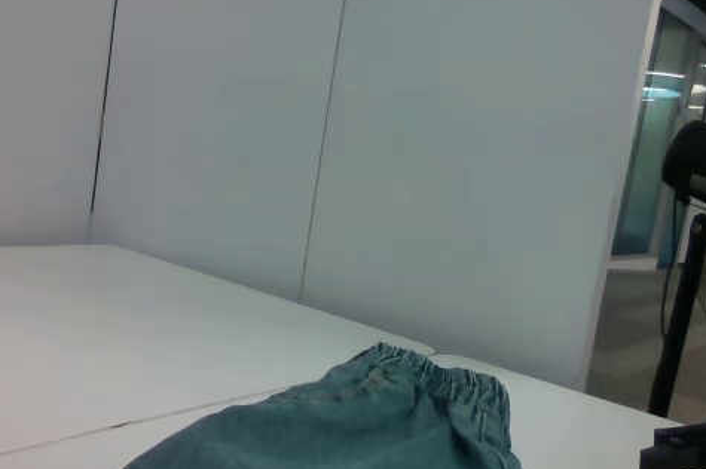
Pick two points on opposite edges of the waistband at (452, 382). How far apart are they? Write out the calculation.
True span: about 10.6 cm
Endpoints: (363, 353), (507, 401)
Apparent span = sqrt((507 - 363)^2 + (401 - 353)^2) = 152 px
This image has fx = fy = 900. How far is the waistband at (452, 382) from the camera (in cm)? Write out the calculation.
Depth = focal length * true span / apparent span = 900 * 10.6 / 152 = 62.8 cm
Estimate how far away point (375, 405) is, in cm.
58.9
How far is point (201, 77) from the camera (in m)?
1.333
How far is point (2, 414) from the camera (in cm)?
64.9
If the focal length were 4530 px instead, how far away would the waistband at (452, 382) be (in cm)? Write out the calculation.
Depth = focal length * true span / apparent span = 4530 * 10.6 / 152 = 315.9 cm
